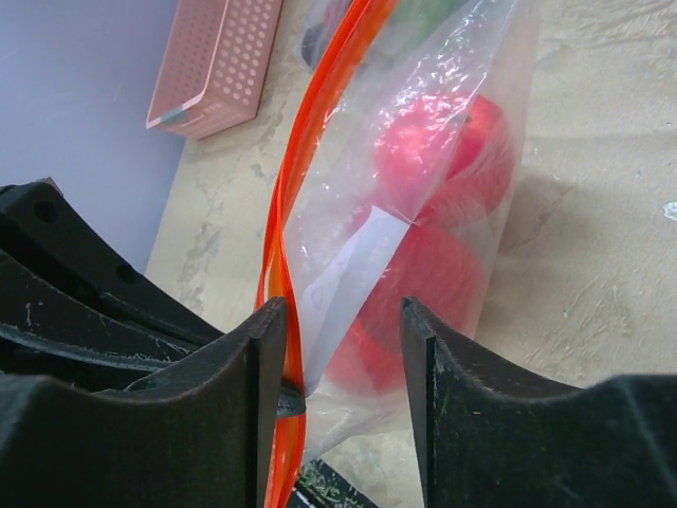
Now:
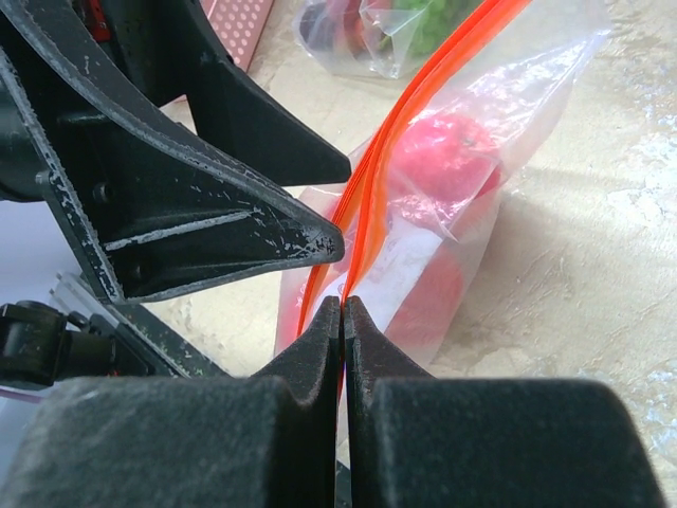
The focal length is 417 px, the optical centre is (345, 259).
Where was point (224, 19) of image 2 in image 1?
[230, 54]
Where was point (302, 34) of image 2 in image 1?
[304, 59]
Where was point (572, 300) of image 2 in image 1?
[631, 336]
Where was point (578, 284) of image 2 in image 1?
[636, 316]
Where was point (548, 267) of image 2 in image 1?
[598, 297]
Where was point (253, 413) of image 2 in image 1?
on the gripper
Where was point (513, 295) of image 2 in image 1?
[560, 332]
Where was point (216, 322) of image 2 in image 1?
hidden
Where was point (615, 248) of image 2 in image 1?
out of view
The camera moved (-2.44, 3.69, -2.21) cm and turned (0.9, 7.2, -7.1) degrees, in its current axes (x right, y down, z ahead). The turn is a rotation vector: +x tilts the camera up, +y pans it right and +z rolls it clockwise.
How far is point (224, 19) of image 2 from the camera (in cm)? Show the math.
In image 1: (230, 54)
Lens distortion: small
With the camera's turn undone = (230, 54) rotated by (-0.9, -7.2, 7.1) degrees = (200, 38)
Parallax in x = 200 - 224 = -24 px
Pixels from centre = 200 - 345 = -145 px
Depth = (focal length × move right - pixels from centre × move ahead) / parallax = (417 × (-2.44) - (-145) × (-2.21)) / (-24) = (-1017.48 - 320.45) / (-24) = -1337.93 / (-24) = 55.7 cm
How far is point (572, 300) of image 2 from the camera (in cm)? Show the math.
In image 1: (631, 336)
Lens distortion: small
With the camera's turn undone = (631, 336) rotated by (-0.9, -7.2, 7.1) degrees = (550, 366)
Parallax in y = 366 - 300 = 66 px
Pixels from centre = 366 - 259 = 107 px
Depth = (focal length × move down - pixels from centre × move ahead) / parallax = (417 × 3.69 - 107 × (-2.21)) / 66 = (1538.73 - (-236.47)) / 66 = 1775.2 / 66 = 26.9 cm
